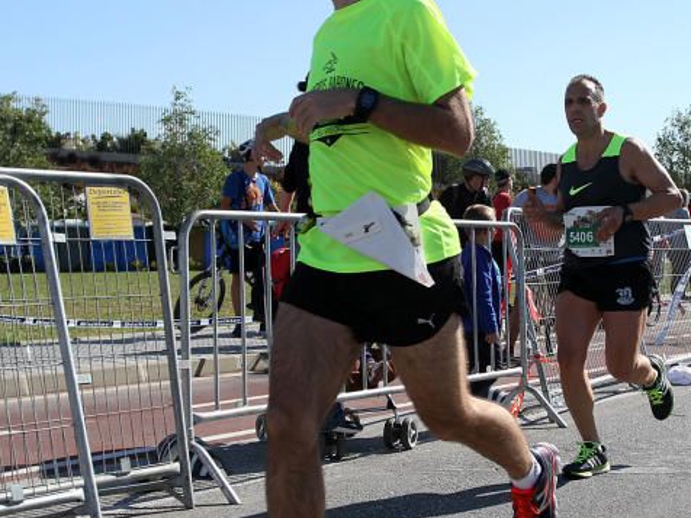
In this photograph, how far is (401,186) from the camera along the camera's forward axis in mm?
3279

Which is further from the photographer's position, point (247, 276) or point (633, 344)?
point (247, 276)

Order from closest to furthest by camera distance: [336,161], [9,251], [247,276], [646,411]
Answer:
[336,161], [9,251], [646,411], [247,276]

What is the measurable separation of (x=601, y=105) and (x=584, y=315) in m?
1.10

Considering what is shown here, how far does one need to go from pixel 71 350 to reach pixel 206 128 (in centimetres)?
4010

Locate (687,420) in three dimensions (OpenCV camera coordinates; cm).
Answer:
(220, 104, 739)

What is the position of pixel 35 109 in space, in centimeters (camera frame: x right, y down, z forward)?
(-1303, -631, 4959)

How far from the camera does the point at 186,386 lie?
17.7 ft

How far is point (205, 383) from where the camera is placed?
6198mm

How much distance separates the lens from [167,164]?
143 feet

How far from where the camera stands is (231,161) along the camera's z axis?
44503 mm

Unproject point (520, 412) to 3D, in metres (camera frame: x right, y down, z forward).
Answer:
(1.14, 1.00, 7.51)

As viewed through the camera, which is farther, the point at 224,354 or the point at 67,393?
the point at 224,354

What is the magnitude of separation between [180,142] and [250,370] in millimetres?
38191

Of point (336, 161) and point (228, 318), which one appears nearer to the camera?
point (336, 161)

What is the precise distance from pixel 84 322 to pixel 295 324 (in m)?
2.19

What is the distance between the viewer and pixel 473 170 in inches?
382

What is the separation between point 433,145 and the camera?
125 inches

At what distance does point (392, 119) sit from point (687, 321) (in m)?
7.60

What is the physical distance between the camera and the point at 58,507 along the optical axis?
4.84 meters

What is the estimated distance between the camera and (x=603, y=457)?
5.70m

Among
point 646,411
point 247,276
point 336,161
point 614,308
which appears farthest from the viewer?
point 247,276

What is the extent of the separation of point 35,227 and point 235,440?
2696mm
